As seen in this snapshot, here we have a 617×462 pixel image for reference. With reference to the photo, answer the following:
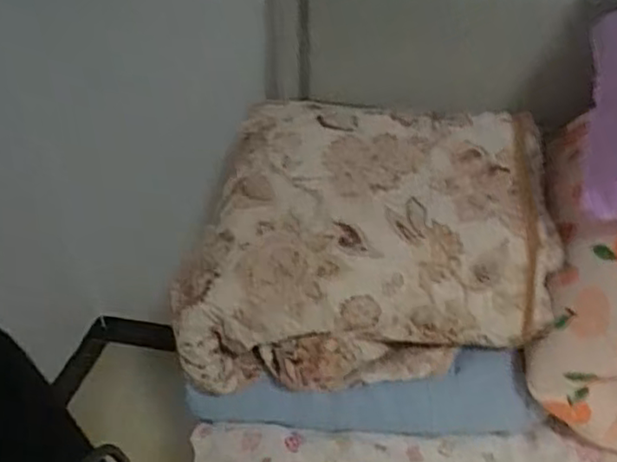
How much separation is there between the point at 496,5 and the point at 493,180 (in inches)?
9.35

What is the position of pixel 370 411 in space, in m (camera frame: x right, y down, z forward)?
(0.078, 0.228, 0.847)

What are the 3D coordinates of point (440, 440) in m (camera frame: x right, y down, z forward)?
(0.167, 0.266, 0.847)

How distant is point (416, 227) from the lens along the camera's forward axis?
753 mm

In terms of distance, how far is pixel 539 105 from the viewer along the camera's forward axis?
117.0cm

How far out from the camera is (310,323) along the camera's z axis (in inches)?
28.78

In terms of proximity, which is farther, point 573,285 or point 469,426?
point 469,426

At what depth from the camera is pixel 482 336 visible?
0.756m

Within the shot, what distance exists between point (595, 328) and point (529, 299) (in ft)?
0.243

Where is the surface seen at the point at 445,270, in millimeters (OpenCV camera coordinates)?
(152, 44, 739)

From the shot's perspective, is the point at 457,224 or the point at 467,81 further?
the point at 467,81

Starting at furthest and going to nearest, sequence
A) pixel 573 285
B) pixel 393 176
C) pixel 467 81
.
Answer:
pixel 467 81 → pixel 393 176 → pixel 573 285

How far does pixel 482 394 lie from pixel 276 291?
0.293 m

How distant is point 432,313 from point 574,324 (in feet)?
0.514

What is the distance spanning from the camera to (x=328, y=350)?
76.1 centimetres

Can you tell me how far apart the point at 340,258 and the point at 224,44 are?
0.430 m

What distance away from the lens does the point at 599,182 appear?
0.673 meters

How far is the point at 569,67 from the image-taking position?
107.5cm

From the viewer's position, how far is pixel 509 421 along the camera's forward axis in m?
0.828

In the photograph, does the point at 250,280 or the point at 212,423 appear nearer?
the point at 250,280

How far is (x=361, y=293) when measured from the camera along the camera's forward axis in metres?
0.726

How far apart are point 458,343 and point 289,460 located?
25.0cm

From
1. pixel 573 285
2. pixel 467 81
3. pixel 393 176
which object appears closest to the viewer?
pixel 573 285
